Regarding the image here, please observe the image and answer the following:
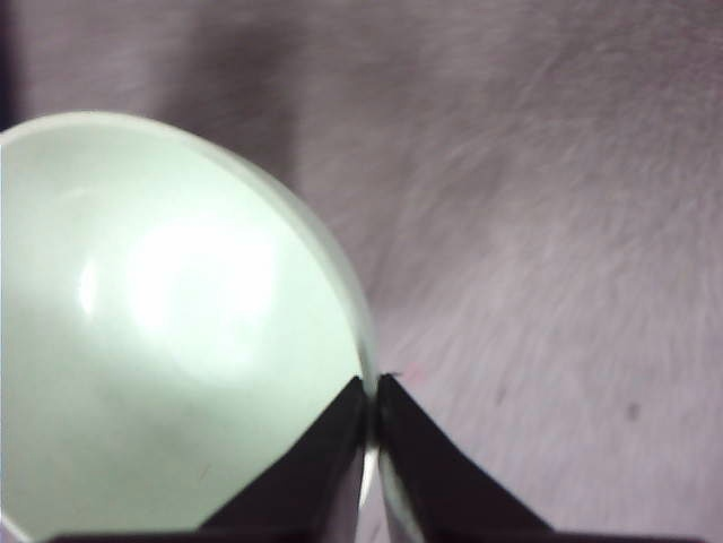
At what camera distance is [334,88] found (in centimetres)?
18.9

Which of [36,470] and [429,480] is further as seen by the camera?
[36,470]

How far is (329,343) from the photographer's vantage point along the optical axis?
0.148 m

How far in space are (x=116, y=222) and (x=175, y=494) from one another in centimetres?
8.3

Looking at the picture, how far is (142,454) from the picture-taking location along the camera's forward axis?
16.1cm

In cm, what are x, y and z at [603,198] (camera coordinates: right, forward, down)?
(8.5, 18.8, -2.6)

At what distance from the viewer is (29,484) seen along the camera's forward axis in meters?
0.140

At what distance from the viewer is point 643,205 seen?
0.187 meters

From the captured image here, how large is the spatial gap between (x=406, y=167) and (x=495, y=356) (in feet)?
0.278

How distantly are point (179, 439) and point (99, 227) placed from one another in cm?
7.0

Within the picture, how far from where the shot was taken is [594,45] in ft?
0.574

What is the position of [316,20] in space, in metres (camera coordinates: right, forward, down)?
(-0.019, 0.184, -0.089)

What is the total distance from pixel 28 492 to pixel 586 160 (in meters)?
0.203

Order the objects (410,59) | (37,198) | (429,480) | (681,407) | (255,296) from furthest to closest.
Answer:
(681,407), (410,59), (255,296), (37,198), (429,480)

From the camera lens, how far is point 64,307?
158mm

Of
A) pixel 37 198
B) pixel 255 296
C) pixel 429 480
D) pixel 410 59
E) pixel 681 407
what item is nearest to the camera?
pixel 429 480

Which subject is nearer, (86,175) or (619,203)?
(86,175)

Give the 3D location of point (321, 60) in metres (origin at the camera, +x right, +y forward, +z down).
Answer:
(-0.018, 0.187, -0.076)

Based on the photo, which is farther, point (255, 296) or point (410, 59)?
point (410, 59)

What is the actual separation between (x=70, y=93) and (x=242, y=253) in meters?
0.111

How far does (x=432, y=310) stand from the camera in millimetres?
208

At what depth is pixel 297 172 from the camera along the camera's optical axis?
0.654 feet

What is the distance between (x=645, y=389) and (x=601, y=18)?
140 millimetres
